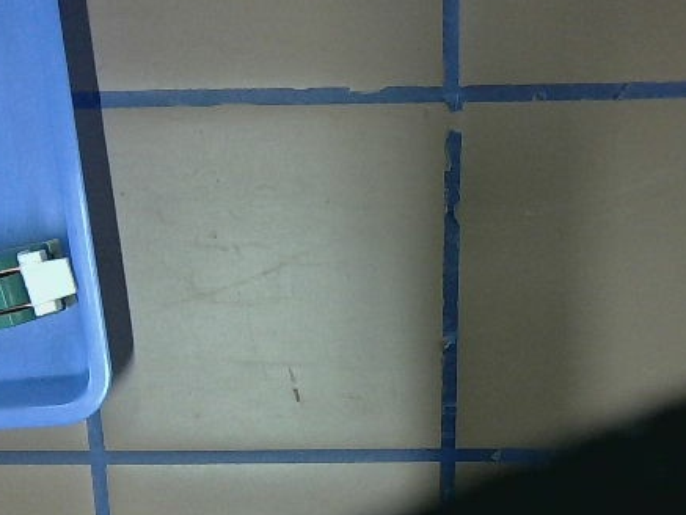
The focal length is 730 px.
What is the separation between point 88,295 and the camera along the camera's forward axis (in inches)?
17.81

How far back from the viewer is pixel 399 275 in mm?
468

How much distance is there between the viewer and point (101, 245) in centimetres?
47.1

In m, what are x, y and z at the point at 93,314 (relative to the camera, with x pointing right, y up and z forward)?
(-0.155, -0.036, 0.454)

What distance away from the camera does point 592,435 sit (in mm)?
483

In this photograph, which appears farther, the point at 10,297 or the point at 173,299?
the point at 173,299

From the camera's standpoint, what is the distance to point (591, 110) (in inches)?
17.47

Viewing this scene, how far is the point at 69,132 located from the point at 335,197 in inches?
6.43

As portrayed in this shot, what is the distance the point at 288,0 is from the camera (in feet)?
1.441

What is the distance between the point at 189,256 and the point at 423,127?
0.169m

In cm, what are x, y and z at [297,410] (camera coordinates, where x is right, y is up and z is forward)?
(-3.1, -10.3, 48.7)

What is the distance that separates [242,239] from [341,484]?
0.182 meters

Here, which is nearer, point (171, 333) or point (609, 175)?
point (609, 175)

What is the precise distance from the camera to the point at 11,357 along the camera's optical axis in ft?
1.594

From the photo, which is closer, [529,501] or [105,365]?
[105,365]

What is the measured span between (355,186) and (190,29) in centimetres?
13.6

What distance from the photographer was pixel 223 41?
44.5cm

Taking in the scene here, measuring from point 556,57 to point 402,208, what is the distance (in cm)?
12.9

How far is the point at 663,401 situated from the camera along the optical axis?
0.476 metres

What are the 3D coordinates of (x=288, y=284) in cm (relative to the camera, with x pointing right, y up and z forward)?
(-3.6, -1.8, 47.2)

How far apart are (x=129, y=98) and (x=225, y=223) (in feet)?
0.313
